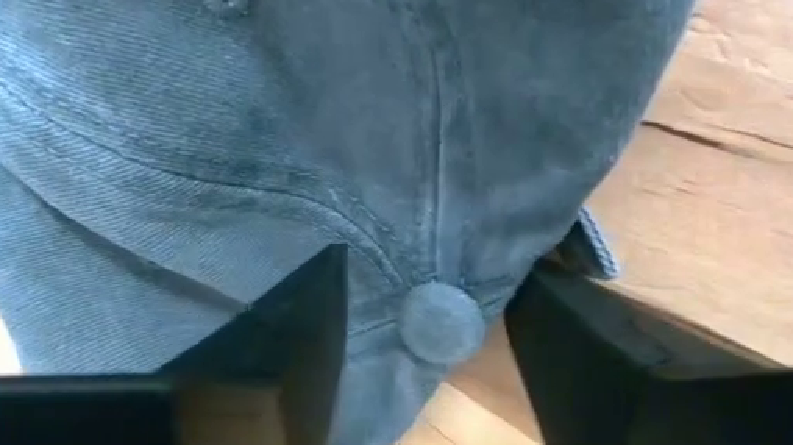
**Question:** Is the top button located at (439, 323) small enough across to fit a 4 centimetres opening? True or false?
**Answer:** true

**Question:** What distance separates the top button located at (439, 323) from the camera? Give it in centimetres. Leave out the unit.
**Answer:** 9.6

